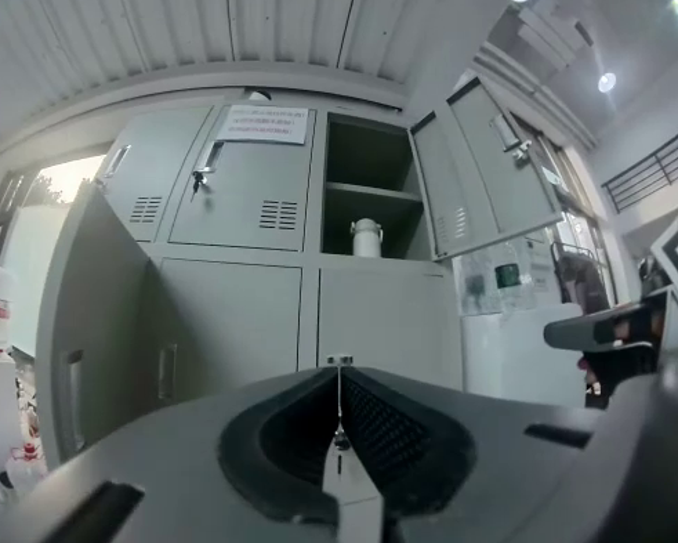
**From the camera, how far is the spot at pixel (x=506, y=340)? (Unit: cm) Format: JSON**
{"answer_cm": 34.4}

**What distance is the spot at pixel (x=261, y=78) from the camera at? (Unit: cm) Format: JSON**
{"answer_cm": 97.8}

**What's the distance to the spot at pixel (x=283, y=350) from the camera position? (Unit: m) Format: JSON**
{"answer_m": 0.317}

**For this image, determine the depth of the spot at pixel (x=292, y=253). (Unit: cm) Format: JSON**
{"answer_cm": 36.4}

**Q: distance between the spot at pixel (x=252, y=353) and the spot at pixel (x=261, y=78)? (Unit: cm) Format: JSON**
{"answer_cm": 155.9}

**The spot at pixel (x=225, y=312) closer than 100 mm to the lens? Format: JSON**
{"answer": false}

